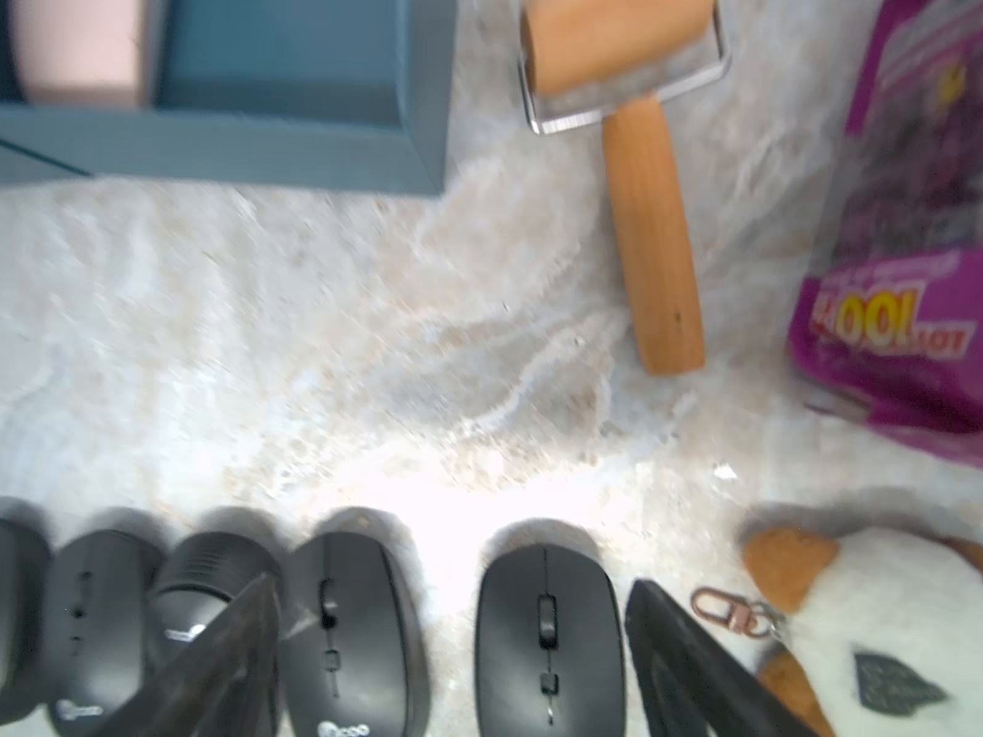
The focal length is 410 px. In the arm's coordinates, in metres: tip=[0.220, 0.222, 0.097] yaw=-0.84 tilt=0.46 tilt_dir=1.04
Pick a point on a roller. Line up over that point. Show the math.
Roller: at (587, 39)
Where the gripper would land: (495, 486)
Offset right in the picture ≈ 0.033 m
Offset up in the picture ≈ 0.157 m
Picture right, in the arm's axes = (cos(yaw), sin(yaw)) = (cos(-0.84), sin(-0.84)) = (0.667, -0.745)
Picture up, in the arm's axes = (-sin(yaw), cos(yaw)) = (0.745, 0.667)
Move = offset right · picture right + offset up · picture up = 0.033 · (0.667, -0.745) + 0.157 · (0.745, 0.667) = (0.139, 0.080) m
Target = tip + move = (0.220, 0.222) + (0.139, 0.080) = (0.359, 0.302) m
Length of the move = √(0.139² + 0.080²) = 0.160 m
Lined up already (within 0.02 m)? 0.160 ≥ 0.02, so no
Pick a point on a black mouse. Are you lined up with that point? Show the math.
Black mouse: at (550, 686)
Where the gripper would land: (495, 486)
Offset right in the picture ≈ 0.024 m
Offset up in the picture ≈ -0.063 m
Picture right, in the arm's axes = (cos(yaw), sin(yaw)) = (cos(-0.84), sin(-0.84)) = (0.667, -0.745)
Picture up, in the arm's axes = (-sin(yaw), cos(yaw)) = (0.745, 0.667)
Move = offset right · picture right + offset up · picture up = 0.024 · (0.667, -0.745) + (-0.063) · (0.745, 0.667) = (-0.031, -0.060) m
Target = tip + move = (0.220, 0.222) + (-0.031, -0.060) = (0.189, 0.162) m
Length of the move = √((-0.031)² + (-0.060)²) = 0.068 m
Lined up (within 0.02 m)? 0.068 ≥ 0.02, so no
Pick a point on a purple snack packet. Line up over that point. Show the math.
Purple snack packet: at (936, 323)
Where the gripper would land: (495, 486)
Offset right in the picture ≈ 0.120 m
Offset up in the picture ≈ 0.063 m
Picture right, in the arm's axes = (cos(yaw), sin(yaw)) = (cos(-0.84), sin(-0.84)) = (0.667, -0.745)
Picture up, in the arm's axes = (-sin(yaw), cos(yaw)) = (0.745, 0.667)
Move = offset right · picture right + offset up · picture up = 0.120 · (0.667, -0.745) + 0.063 · (0.745, 0.667) = (0.127, -0.047) m
Target = tip + move = (0.220, 0.222) + (0.127, -0.047) = (0.347, 0.175) m
Length of the move = √(0.127² + (-0.047)²) = 0.135 m
Lined up already (within 0.02 m)? 0.135 ≥ 0.02, so no
